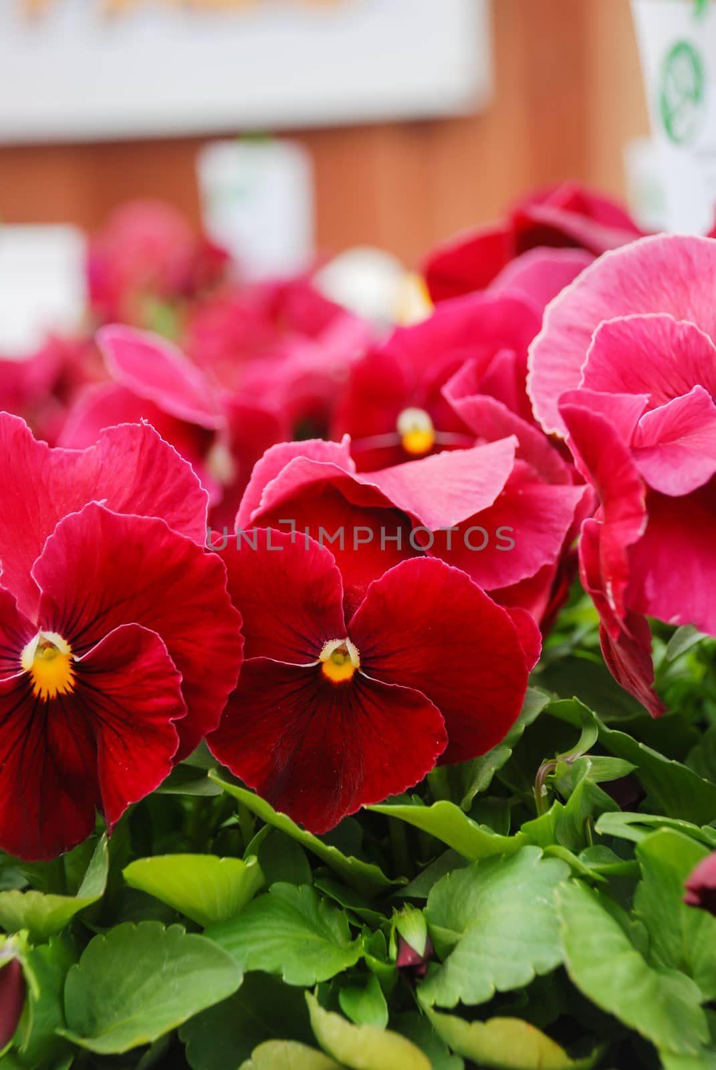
Q1. Next: overall length of the green leaf at (x=327, y=853). (in millimetres)
A1. 42 mm

Q2. Estimate the scalloped green leaf at (x=144, y=986)'s real width, not how big it looks in the image. (in millimetres)
A2. 22 mm

Q3. Along whichever side is longest, how long is the pansy petal at (x=149, y=596) (millimetres)?
A3. 45 mm

Q4. How wide do my fingers need to spread to hold the dark red pansy at (x=361, y=677) (millimetres)?
A4. 61 mm

